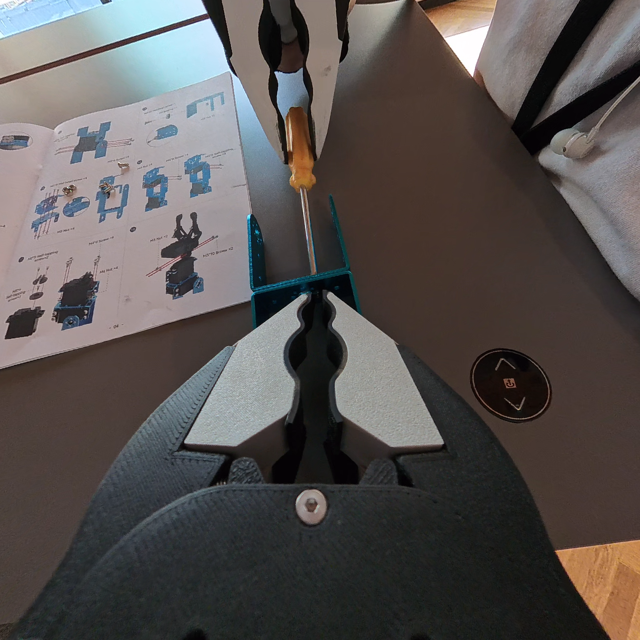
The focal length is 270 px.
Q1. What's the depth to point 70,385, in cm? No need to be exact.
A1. 17 centimetres

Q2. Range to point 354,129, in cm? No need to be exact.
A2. 22 centimetres

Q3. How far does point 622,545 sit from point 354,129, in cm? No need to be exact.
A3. 156 centimetres

